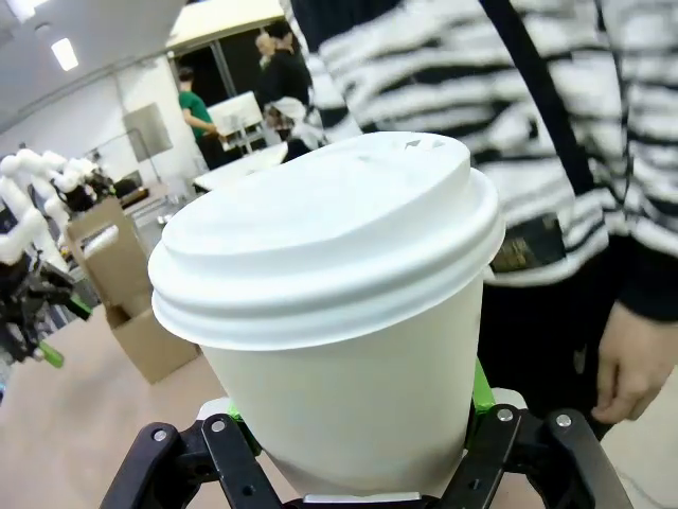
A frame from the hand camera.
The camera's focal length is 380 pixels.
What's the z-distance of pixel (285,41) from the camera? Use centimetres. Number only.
260.1
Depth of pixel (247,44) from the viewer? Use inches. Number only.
216.5
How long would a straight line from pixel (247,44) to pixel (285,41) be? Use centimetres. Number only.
362.7
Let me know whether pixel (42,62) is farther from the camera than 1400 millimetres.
yep
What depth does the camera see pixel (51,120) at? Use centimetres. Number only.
434.5
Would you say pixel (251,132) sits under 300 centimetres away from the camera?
nope
